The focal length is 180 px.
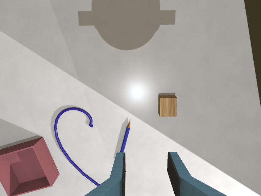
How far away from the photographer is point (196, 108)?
1.487ft

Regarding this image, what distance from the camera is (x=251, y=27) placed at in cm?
53.4

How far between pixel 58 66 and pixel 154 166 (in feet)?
1.15

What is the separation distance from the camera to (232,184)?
0.50m

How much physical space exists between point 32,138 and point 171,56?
405 millimetres

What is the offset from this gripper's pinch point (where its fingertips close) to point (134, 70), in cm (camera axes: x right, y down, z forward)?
(-0.1, -10.7, 31.2)

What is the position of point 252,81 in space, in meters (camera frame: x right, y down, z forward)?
(0.290, -0.040, 0.437)

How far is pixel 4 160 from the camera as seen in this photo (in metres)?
0.47

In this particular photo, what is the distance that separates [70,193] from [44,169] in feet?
0.42

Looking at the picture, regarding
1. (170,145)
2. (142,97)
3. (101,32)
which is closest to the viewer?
(101,32)

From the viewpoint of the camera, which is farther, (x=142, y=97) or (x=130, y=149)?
(x=130, y=149)

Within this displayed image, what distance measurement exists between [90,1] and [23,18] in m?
0.15

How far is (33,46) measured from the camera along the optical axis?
42.2 cm

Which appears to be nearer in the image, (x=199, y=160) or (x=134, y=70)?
(x=134, y=70)

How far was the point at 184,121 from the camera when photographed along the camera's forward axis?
1.514 ft

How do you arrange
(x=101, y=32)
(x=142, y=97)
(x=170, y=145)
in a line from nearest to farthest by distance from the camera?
(x=101, y=32) → (x=142, y=97) → (x=170, y=145)

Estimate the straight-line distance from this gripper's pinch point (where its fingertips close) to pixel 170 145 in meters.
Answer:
0.38

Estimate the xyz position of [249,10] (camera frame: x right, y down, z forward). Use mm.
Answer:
(336, -248, 520)

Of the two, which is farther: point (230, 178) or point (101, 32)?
point (230, 178)

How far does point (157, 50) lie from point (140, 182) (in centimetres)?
35.4

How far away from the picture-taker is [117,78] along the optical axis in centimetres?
43.8

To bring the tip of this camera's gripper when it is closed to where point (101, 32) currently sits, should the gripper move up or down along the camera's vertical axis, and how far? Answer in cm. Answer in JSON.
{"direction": "up", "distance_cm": 18.9}

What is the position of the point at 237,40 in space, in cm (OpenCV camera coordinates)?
(24.2, -12.9, 41.6)

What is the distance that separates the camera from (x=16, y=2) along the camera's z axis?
402 mm

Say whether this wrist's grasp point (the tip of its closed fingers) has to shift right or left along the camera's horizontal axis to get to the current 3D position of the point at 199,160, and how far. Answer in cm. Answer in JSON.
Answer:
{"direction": "right", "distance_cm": 17.1}

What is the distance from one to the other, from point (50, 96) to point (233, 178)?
525mm

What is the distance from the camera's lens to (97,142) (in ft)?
1.56
